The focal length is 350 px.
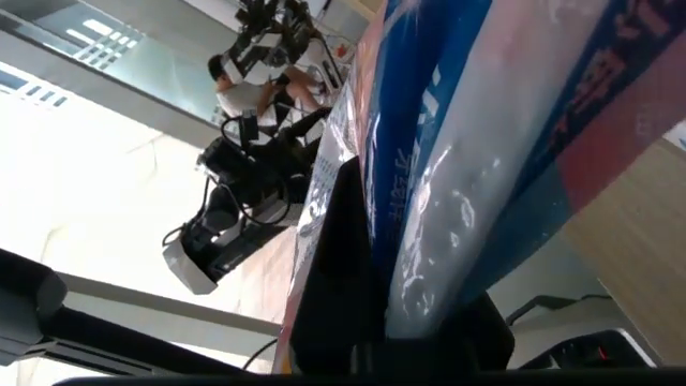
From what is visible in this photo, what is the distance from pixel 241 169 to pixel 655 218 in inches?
21.96

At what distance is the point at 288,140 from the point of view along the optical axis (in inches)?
25.23

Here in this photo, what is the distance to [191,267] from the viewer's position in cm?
67.5

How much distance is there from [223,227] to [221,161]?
0.13 metres

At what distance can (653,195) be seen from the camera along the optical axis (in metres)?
0.37

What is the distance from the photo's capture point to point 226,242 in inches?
26.32

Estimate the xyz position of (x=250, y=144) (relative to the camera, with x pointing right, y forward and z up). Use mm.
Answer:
(-161, 611, 80)

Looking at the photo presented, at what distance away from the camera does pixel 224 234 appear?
2.166 ft

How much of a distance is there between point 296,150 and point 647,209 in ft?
1.62

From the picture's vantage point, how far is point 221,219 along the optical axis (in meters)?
0.64

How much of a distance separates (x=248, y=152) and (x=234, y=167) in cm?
3.5

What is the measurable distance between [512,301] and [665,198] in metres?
0.97

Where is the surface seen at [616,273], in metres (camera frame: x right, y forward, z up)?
(0.287, 0.364, -0.088)

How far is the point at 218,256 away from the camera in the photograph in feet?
2.23

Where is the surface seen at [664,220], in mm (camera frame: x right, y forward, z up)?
(323, 351, -31)

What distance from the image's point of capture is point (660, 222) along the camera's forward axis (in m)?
0.35

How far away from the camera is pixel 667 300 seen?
32.5 cm
